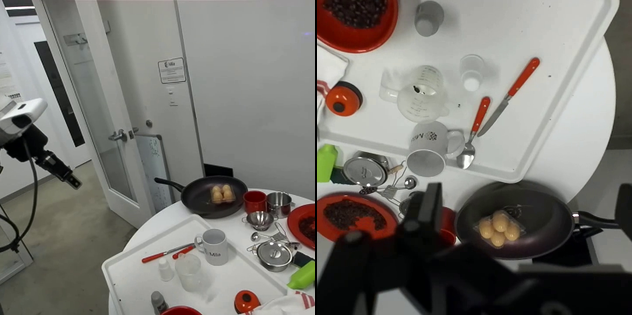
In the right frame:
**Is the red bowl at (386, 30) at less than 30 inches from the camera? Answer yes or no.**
yes

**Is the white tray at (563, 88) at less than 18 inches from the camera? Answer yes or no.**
no

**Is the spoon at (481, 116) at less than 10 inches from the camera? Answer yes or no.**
no

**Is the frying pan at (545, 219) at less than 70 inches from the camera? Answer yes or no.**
yes

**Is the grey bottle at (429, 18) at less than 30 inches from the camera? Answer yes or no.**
yes

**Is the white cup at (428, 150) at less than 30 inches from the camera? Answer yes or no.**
yes

